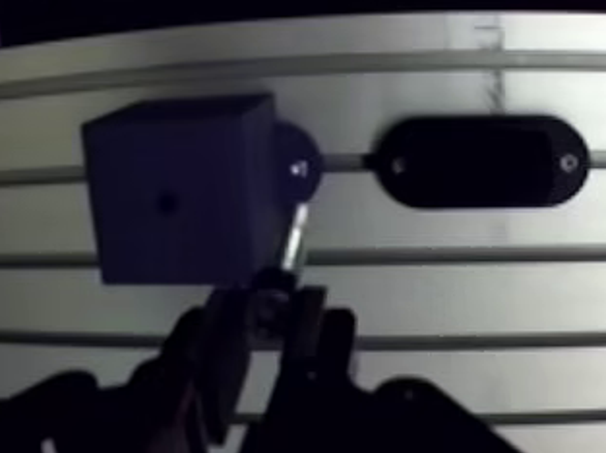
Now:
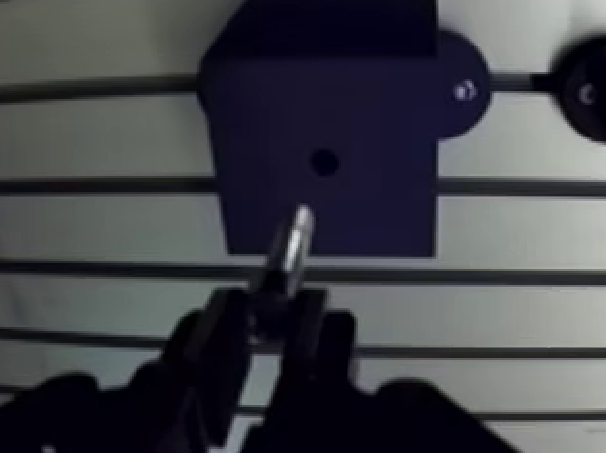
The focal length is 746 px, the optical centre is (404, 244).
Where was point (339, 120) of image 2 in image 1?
[176, 169]
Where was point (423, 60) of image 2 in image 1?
[235, 119]
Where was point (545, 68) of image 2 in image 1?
[367, 150]
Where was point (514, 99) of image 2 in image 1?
[343, 178]
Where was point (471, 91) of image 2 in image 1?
[304, 170]
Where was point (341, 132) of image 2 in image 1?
[178, 178]
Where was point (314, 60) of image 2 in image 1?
[157, 122]
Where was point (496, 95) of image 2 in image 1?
[327, 174]
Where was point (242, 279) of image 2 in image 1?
[142, 348]
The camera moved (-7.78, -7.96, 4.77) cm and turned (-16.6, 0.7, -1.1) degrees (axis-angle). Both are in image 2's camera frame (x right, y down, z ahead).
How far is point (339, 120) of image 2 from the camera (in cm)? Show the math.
In image 1: (176, 169)
Lens distortion: too large to triangulate
Depth ≈ 23.0 cm
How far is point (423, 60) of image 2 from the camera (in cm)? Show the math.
In image 1: (235, 119)
Lens distortion: too large to triangulate
Depth ≈ 21.8 cm
